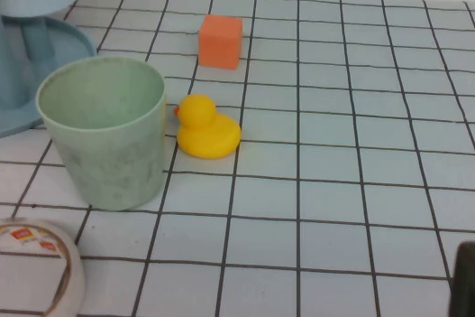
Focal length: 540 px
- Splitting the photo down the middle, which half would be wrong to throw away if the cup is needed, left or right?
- left
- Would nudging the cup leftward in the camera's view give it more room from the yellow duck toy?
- yes
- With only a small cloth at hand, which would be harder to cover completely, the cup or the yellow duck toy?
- the cup
